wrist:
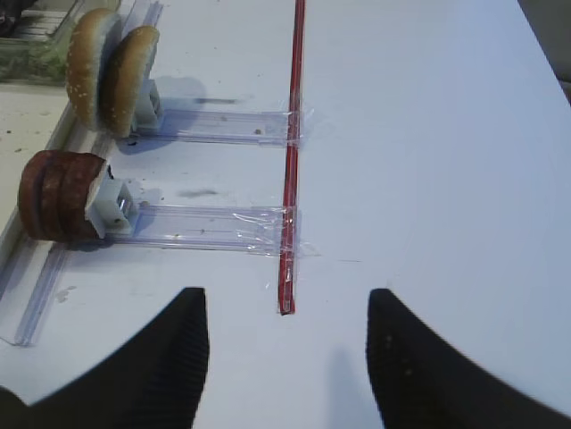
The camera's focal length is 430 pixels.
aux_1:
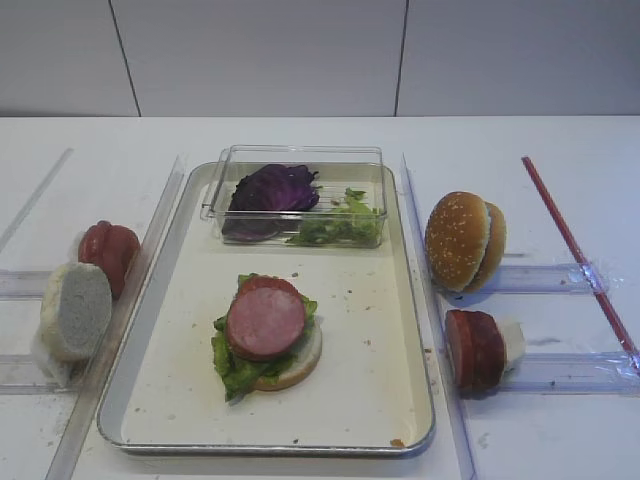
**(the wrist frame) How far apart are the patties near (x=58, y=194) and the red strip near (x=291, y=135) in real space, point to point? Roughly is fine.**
About 0.20 meters.

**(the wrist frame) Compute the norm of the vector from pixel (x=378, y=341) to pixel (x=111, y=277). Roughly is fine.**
About 0.25 meters.

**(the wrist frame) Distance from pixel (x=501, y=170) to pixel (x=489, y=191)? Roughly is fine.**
About 0.03 meters.

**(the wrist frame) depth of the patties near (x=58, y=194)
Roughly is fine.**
About 0.28 meters.

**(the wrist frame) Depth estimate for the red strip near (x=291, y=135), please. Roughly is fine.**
About 0.40 meters.

